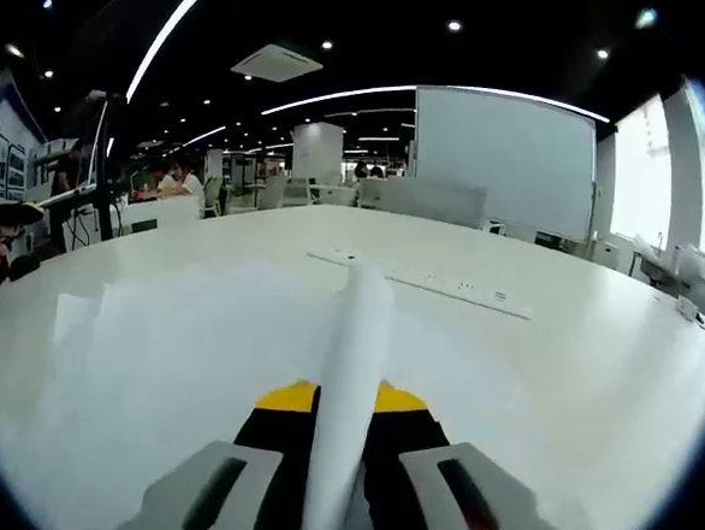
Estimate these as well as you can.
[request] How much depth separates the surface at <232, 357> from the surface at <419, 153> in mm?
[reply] 896 mm.
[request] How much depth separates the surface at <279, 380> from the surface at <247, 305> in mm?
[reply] 78 mm.
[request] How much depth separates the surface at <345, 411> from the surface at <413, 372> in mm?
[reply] 67 mm.
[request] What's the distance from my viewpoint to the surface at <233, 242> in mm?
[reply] 406 mm.
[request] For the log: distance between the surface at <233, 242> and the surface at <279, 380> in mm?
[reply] 339 mm.
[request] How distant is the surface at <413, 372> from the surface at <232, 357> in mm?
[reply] 114 mm.
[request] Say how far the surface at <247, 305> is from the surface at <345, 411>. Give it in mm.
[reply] 159 mm.
